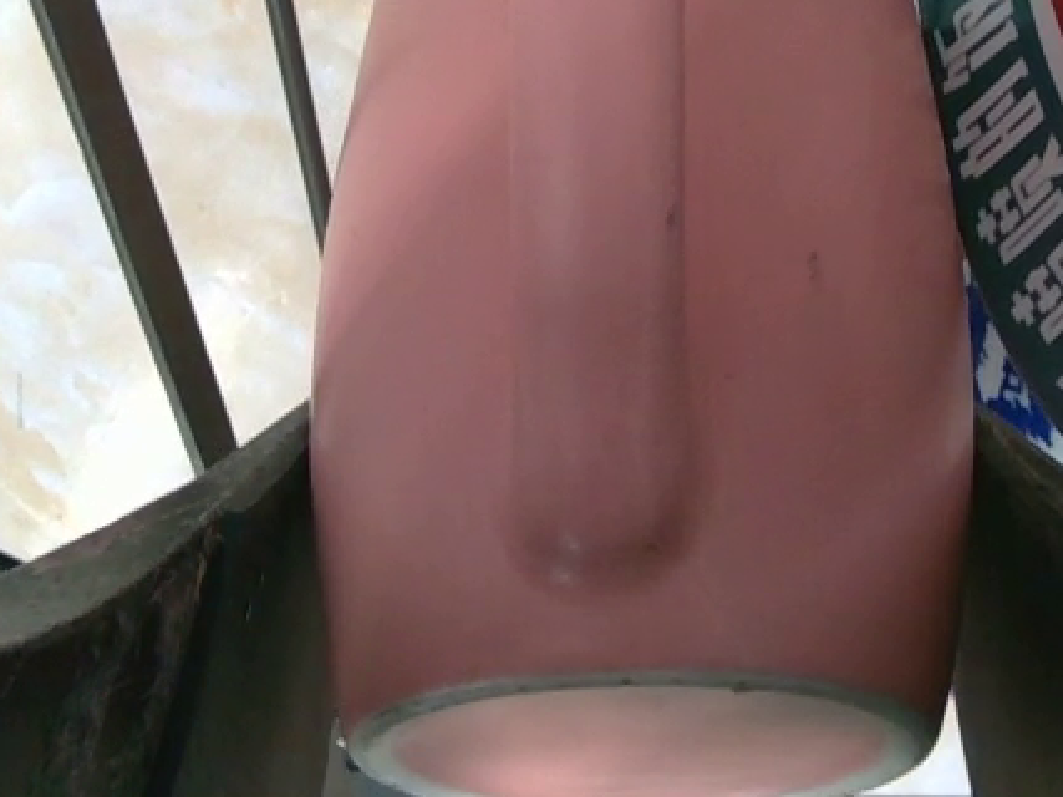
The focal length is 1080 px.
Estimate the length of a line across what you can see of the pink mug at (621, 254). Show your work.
Actual span ≈ 6.5 cm
Opposite edges: (324, 254), (962, 254)
Apparent span = 962 − 324 = 638 px
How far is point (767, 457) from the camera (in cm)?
9.0
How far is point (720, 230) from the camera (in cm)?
9.5
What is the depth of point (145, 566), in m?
0.084
